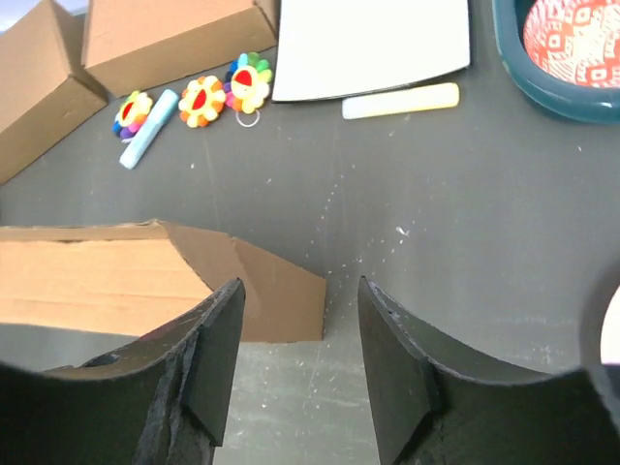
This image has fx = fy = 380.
(1) Would a rightward sideways sweep of the gripper, in the camera's view, be the direction that could clip the orange-and-yellow flower toy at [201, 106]?
Solution: no
(2) Should a rope on the orange-and-yellow flower toy be pulled rightwards to centre it in the frame?
Solution: yes
